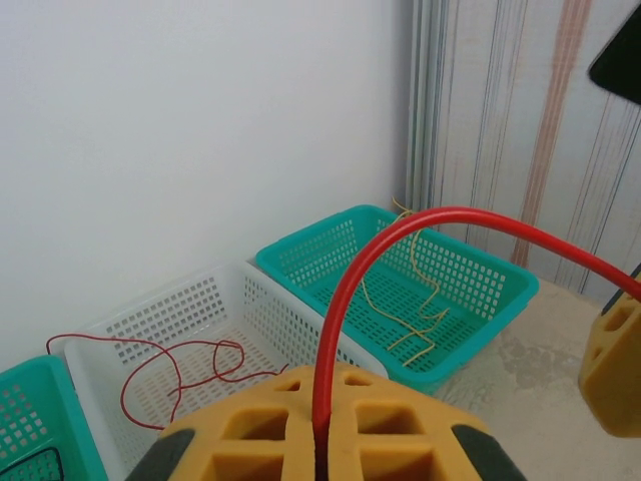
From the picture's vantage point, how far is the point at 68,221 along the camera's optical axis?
53.7 centimetres

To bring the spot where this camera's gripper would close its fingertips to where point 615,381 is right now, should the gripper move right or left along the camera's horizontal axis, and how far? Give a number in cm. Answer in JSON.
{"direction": "right", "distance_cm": 8.3}

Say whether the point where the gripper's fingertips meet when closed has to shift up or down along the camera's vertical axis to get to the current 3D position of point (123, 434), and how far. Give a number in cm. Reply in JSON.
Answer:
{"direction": "down", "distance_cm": 17.8}

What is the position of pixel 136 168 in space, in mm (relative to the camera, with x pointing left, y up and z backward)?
(263, 101, -567)

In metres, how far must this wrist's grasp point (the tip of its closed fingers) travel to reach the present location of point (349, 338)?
0.375

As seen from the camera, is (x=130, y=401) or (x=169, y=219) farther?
(x=169, y=219)

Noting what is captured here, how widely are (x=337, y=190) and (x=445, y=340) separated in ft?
1.311

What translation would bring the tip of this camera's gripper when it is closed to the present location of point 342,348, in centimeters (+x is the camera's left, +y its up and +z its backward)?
(-2.9, -9.4, -36.3)

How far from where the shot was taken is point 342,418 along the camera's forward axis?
6.7cm

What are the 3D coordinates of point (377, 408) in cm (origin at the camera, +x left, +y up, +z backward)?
(-1.1, -3.1, -7.1)

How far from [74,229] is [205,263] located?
0.718ft

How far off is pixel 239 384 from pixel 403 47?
0.723 metres

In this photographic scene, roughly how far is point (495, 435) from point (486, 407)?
3.8 cm

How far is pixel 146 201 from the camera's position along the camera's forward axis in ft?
1.952

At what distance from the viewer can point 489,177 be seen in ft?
2.522

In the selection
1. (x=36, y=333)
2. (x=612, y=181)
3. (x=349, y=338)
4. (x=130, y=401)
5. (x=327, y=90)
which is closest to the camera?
(x=349, y=338)

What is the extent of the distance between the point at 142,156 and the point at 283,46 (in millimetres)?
292

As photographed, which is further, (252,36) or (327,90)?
(327,90)

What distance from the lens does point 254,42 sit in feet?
2.006

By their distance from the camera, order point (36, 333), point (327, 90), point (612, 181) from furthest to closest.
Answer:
1. point (327, 90)
2. point (612, 181)
3. point (36, 333)

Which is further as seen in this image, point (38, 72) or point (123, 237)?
point (123, 237)

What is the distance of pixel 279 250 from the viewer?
65.0 centimetres

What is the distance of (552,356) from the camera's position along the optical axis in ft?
1.775

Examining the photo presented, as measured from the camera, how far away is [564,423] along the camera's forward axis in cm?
45.6

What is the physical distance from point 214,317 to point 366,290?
0.261 m

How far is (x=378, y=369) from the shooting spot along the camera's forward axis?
1.363ft

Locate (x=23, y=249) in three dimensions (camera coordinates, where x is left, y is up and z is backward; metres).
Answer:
(0.390, -0.015, -0.514)
